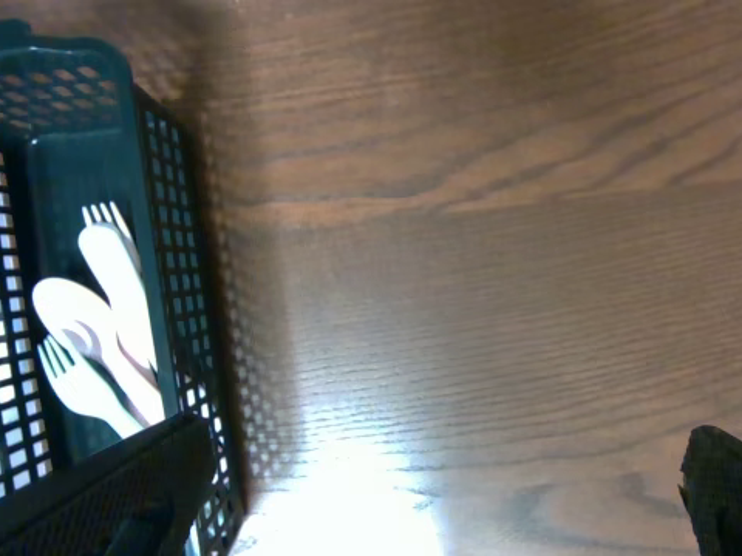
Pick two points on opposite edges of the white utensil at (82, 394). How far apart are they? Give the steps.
Actual size ≈ 2.5 cm
Opposite edges: (69, 407), (101, 378)
Size in the image = sqrt((101 - 69)^2 + (407 - 378)^2) = 43 px
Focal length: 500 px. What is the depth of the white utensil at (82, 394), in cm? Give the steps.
Depth = focal length * actual size / size in the image = 500 * 2.5 / 43 = 29.1 cm
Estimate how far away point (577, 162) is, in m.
0.32
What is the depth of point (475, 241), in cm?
31.6
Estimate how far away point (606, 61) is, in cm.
31.3
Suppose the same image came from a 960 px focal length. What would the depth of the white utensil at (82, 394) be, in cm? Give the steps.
Depth = focal length * actual size / size in the image = 960 * 2.5 / 43 = 55.8 cm
